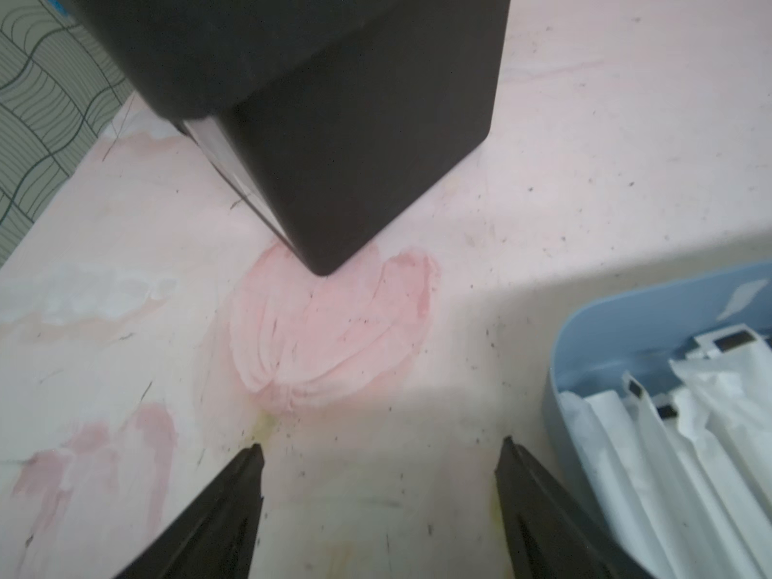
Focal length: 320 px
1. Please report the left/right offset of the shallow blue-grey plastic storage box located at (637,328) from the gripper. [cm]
Right 8.8 cm.
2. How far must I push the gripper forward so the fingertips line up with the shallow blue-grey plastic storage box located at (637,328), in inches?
1.2 in.
